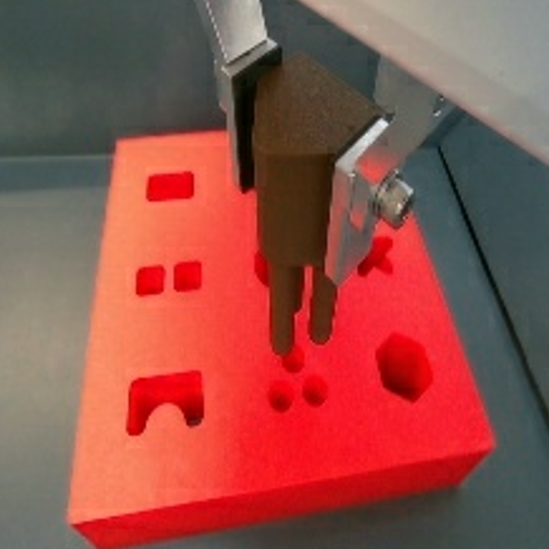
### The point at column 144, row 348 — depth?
Roughly 0.237 m from the viewpoint.

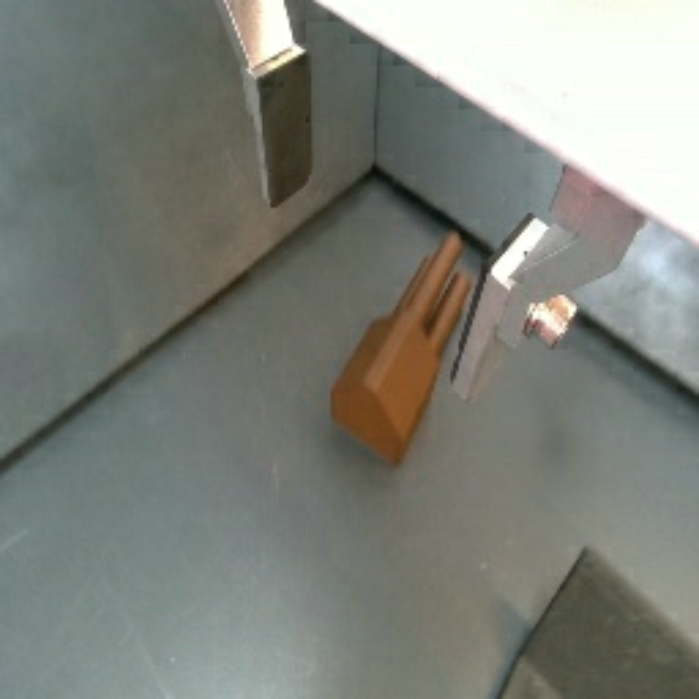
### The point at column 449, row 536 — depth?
Roughly 0.193 m from the viewpoint.

